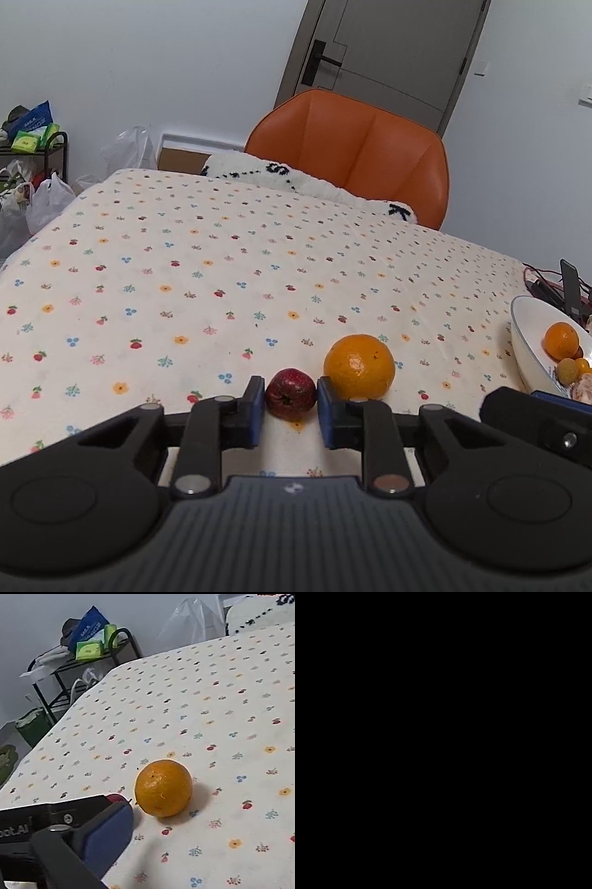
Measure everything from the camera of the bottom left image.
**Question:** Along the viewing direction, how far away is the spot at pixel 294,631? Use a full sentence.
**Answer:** The camera's distance to the spot at pixel 294,631 comes out to 0.44 metres.

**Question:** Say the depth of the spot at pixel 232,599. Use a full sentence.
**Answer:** From the viewpoint of this photo, the spot at pixel 232,599 is 1.64 metres away.

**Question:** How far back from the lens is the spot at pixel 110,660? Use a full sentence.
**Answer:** The spot at pixel 110,660 sits 1.91 metres from the camera.

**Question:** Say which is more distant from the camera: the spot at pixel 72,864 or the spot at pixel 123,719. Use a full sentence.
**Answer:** Looking at the spot at pixel 72,864 and the spot at pixel 123,719, the one further back is the spot at pixel 123,719.

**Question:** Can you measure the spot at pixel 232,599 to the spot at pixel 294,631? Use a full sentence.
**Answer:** The distance of the spot at pixel 232,599 from the spot at pixel 294,631 is about 1.32 metres.

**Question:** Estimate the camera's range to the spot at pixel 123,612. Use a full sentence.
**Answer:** The picture puts the spot at pixel 123,612 at a depth of 1.92 metres.

